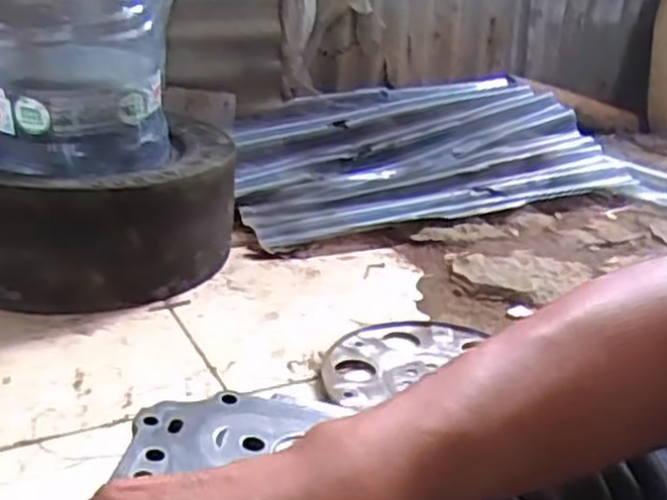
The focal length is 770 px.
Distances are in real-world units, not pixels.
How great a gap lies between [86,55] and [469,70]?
1.238 m

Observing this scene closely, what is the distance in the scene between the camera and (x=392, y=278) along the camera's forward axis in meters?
1.180

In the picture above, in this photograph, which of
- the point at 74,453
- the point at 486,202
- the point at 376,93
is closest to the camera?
the point at 74,453

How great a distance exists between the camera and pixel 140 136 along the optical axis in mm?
1059

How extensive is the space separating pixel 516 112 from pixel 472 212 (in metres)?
0.411

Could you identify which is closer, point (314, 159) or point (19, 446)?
point (19, 446)

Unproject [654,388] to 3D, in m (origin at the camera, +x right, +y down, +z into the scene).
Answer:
(0.153, 0.066, 0.365)

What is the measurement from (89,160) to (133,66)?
0.144 meters

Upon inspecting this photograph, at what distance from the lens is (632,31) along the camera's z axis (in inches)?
87.72

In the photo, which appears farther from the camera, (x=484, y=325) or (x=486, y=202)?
(x=486, y=202)

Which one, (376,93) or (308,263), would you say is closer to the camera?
(308,263)

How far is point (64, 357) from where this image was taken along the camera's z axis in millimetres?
899

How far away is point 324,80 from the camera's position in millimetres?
1749

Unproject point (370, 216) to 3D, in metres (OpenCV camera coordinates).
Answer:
(0.065, -0.059, 1.355)

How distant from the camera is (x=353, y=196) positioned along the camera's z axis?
1.413m

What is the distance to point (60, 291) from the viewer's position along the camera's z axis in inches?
38.78

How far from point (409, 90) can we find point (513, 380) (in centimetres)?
139.0

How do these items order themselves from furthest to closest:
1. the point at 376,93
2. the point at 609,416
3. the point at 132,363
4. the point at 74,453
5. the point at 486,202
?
the point at 376,93
the point at 486,202
the point at 132,363
the point at 74,453
the point at 609,416

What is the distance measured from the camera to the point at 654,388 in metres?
0.365

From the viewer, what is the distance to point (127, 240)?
0.992m

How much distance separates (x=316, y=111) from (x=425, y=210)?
32.2 cm

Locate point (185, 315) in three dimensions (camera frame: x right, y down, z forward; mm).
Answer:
(-194, 85, 1019)

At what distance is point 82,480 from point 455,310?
58.2 centimetres
